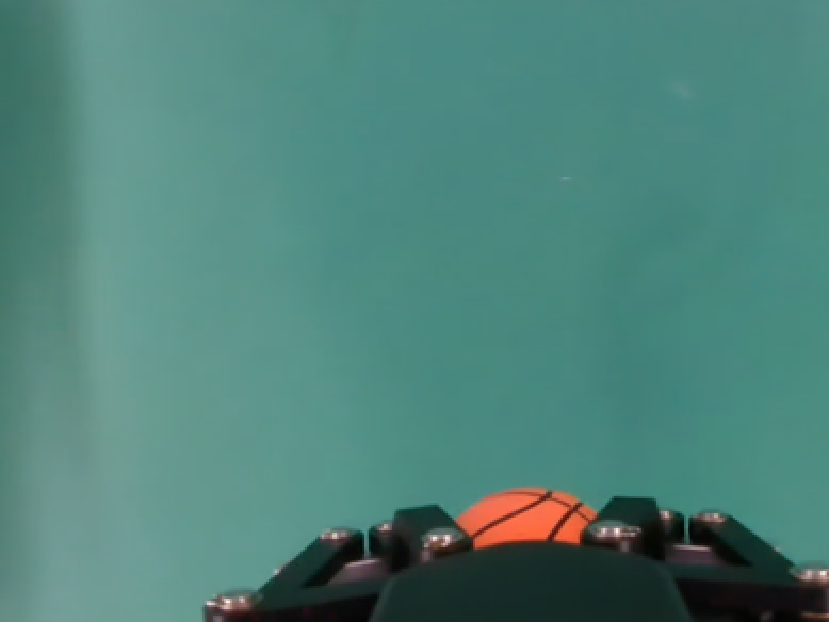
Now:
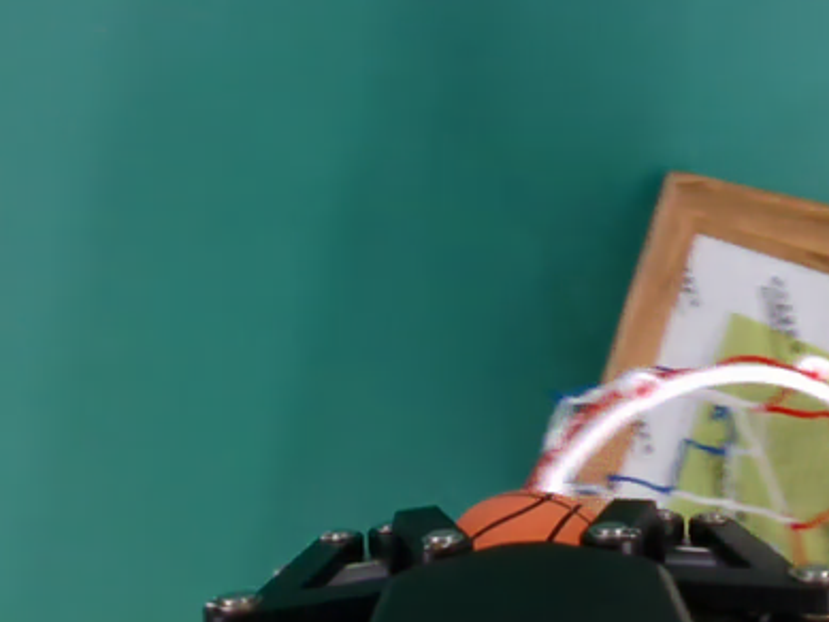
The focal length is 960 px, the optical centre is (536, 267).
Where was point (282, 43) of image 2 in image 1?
[786, 130]
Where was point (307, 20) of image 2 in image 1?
[809, 93]
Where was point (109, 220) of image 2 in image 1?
[643, 390]
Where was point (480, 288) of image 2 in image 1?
out of view
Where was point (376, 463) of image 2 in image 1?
out of view
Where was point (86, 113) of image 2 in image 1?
[589, 278]
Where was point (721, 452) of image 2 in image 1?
out of view
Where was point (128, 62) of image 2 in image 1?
[620, 207]
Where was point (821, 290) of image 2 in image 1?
out of view
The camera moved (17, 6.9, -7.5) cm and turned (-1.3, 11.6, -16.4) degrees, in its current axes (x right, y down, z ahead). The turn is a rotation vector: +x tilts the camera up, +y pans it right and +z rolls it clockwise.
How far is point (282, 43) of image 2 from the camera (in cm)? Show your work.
Match in image 1: (786, 130)
Lens distortion: small
Corrected for the turn = (786, 130) rotated by (1.3, -11.6, 16.4) degrees = (619, 160)
Shift in x = 619 - 282 = 337 px
Pixels from centre = 619 - 536 = 83 px
Depth = (focal length * move right - pixels from centre * move ahead) / shift = (960 * 17 - 83 * (-7.5)) / 337 = (16320 - (-622.5)) / 337 = 16942.5 / 337 = 50.3 cm
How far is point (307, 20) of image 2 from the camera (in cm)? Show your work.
Match in image 1: (809, 93)
Lens distortion: small
Corrected for the turn = (809, 93) rotated by (1.3, -11.6, 16.4) degrees = (650, 132)
Shift in x = 650 - 307 = 343 px
Pixels from centre = 650 - 536 = 114 px
Depth = (focal length * move right - pixels from centre * move ahead) / shift = (960 * 17 - 114 * (-7.5)) / 343 = (16320 - (-855)) / 343 = 17175 / 343 = 50.1 cm
